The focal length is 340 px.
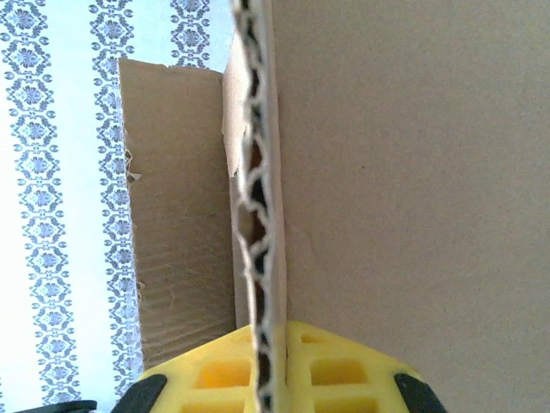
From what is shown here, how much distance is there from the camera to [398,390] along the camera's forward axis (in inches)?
2.36

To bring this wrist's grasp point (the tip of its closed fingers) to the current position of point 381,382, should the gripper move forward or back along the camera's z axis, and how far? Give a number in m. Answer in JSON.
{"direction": "back", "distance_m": 0.031}

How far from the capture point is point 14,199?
59.9 centimetres

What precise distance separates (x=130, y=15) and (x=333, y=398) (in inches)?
28.06

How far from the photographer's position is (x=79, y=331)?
0.67 metres

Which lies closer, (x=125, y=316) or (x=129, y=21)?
(x=129, y=21)

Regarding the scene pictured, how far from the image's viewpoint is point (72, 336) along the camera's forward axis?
66.7 centimetres

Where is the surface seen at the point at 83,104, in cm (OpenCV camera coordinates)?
(-34.4, -19.0, 60.2)

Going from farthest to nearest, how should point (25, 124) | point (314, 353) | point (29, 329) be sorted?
point (29, 329) → point (25, 124) → point (314, 353)

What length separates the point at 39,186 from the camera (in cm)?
60.5

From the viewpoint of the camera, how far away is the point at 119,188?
63.9cm

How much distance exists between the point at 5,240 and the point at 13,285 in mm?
86

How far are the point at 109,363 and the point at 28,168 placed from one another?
0.42m

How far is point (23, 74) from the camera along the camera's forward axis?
570 mm

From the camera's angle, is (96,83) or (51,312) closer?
(96,83)

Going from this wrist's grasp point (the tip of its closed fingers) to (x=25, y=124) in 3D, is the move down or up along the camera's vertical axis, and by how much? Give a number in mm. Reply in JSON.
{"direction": "up", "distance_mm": 185}

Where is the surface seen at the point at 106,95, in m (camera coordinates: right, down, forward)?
(-0.308, -0.209, 0.610)

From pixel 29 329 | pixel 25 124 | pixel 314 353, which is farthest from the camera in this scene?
pixel 29 329

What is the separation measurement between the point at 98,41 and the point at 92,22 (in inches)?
1.22

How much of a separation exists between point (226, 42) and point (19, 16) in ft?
1.12

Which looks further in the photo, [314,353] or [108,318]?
[108,318]

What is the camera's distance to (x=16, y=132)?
1.907ft

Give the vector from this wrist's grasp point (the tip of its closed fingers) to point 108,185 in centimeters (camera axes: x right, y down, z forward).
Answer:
(-31.4, -8.2, 54.1)

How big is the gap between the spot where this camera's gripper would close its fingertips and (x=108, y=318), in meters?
0.71

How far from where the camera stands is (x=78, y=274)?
2.141 feet

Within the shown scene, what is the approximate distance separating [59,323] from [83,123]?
389 millimetres

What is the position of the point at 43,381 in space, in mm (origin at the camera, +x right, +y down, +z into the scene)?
(-459, 339, 662)
